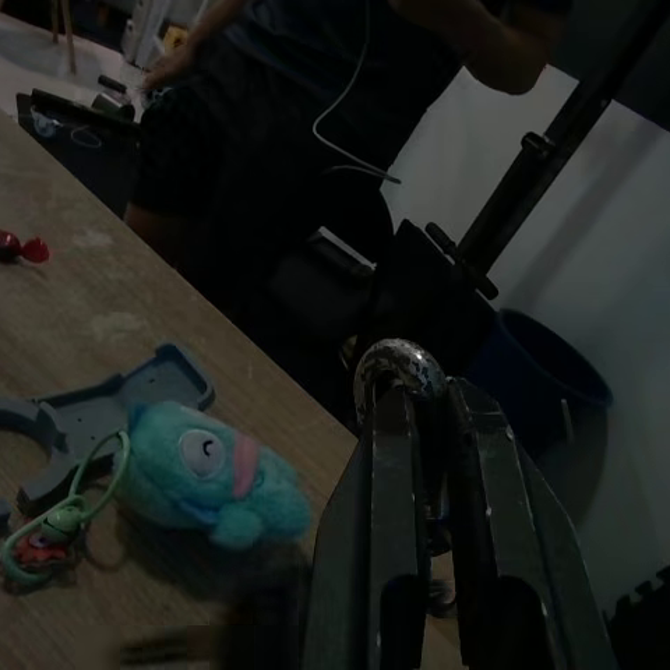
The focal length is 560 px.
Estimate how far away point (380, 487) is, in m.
0.074
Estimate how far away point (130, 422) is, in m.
0.257
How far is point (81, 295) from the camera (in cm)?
37.7
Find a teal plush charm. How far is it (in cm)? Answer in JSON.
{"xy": [200, 475], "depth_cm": 25.1}
